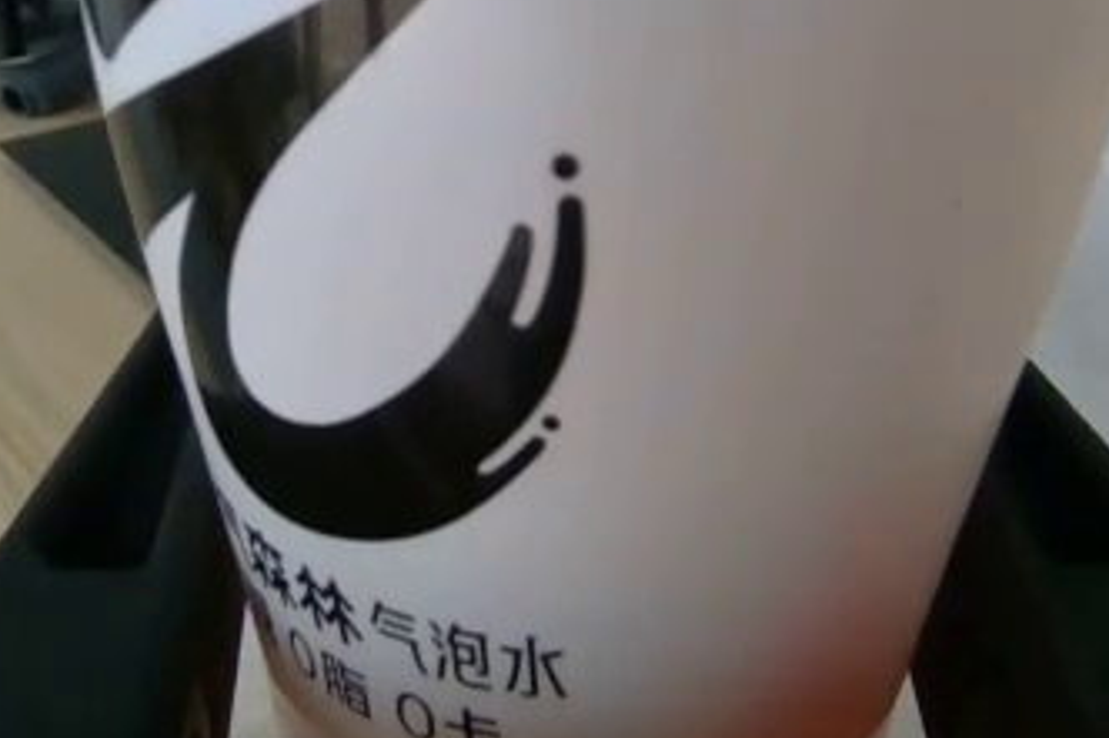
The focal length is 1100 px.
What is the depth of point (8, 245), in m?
0.46
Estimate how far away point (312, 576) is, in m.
0.08
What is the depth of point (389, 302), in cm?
6.5
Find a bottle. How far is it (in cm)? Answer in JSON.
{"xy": [649, 215], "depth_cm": 5.9}
